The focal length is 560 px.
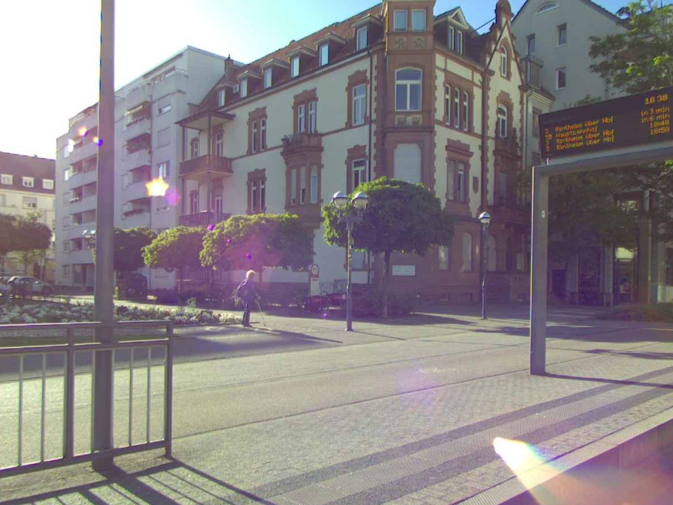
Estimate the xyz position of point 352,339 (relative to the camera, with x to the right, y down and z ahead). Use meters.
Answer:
(0.37, 2.07, 13.94)

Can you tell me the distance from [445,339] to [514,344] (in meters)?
1.90

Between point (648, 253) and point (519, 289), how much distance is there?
921 cm

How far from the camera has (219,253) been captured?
26409 mm

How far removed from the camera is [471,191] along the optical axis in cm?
3326

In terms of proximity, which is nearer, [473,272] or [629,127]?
[629,127]

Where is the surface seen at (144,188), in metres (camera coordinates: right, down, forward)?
(-17.12, -5.46, 48.94)

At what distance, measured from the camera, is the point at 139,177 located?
52559 mm

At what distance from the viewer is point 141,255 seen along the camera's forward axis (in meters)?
38.2

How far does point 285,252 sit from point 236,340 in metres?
12.8

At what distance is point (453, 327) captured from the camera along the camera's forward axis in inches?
693

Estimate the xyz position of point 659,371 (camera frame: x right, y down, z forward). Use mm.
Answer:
(4282, 1542, 7849)

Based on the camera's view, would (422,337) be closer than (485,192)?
Yes

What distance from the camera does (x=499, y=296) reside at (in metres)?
33.2

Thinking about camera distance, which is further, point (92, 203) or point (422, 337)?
point (92, 203)

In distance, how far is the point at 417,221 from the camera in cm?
1987

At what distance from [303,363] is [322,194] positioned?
25.1m

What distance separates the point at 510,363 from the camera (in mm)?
8871

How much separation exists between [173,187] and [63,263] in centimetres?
2726

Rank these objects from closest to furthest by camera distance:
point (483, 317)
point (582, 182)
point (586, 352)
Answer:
1. point (586, 352)
2. point (483, 317)
3. point (582, 182)

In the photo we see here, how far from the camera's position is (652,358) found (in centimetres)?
946

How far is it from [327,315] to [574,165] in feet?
49.1

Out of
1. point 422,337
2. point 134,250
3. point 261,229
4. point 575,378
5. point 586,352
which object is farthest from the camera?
point 134,250
